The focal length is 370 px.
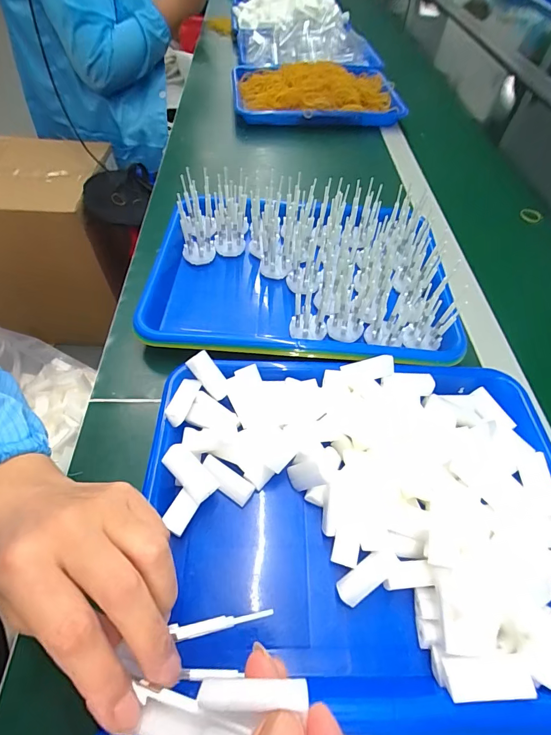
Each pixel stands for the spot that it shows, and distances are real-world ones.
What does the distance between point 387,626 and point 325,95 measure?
81.7 centimetres

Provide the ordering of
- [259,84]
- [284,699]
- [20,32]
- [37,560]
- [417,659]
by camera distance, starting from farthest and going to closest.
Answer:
1. [20,32]
2. [259,84]
3. [417,659]
4. [37,560]
5. [284,699]

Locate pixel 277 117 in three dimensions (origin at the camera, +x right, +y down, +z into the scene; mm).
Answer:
(3, -454, 664)

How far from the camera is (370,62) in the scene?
84.9 cm

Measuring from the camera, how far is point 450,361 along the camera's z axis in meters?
0.353

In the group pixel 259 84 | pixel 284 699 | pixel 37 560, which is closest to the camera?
pixel 284 699

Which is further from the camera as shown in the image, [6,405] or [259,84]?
[259,84]

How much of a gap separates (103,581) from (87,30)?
111.0 cm

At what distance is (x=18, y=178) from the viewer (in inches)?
37.47

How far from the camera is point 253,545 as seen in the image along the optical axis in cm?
27.3

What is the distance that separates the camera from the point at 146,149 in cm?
104.5

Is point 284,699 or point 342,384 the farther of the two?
point 342,384

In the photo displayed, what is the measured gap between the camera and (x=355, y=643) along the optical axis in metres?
0.244

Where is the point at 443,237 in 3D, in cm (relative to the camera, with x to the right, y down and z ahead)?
(17.4, -13.5, 38.1)

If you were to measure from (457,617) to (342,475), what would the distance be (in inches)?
4.34

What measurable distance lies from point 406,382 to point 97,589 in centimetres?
27.8

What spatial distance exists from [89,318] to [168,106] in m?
0.637

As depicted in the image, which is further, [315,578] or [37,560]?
[315,578]

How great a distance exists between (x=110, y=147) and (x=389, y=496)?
3.885 feet

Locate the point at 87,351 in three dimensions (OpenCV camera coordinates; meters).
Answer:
(-0.614, -0.053, 1.199)

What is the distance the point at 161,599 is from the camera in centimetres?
18.2

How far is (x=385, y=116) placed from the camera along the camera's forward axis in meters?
0.699

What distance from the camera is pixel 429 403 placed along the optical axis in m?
0.331
